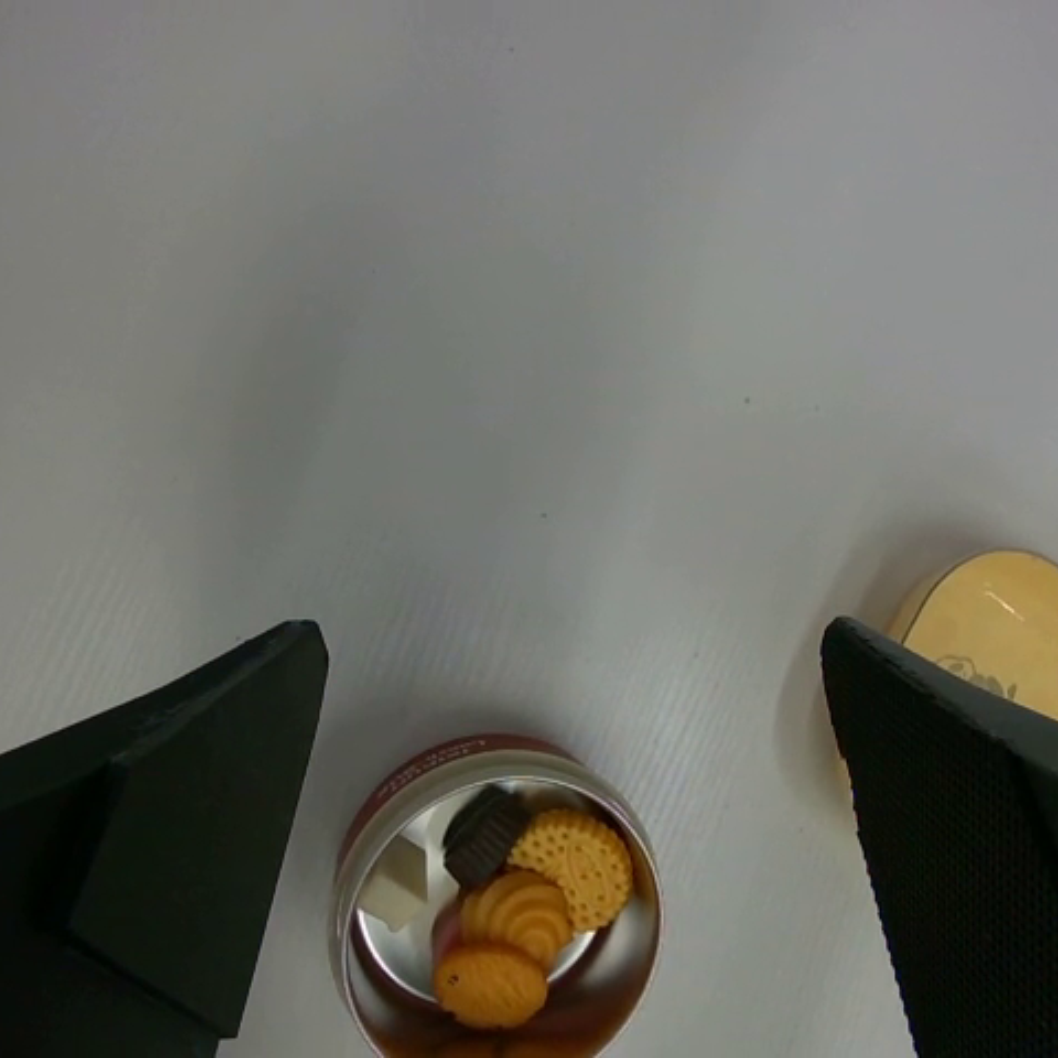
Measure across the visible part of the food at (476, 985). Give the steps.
Physical size ≈ 3.9 cm
Endpoints: (435, 985), (545, 985)
Size in the image = 545 − 435 = 110 px
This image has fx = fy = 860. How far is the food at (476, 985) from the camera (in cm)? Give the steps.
Depth = focal length × physical size / size in the image = 860 × 3.9 / 110 = 30.5 cm
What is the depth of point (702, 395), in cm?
35.8
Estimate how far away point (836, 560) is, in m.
0.37
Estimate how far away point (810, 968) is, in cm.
37.3
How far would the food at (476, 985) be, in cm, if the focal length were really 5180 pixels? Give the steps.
Depth = focal length × physical size / size in the image = 5180 × 3.9 / 110 = 183.7 cm
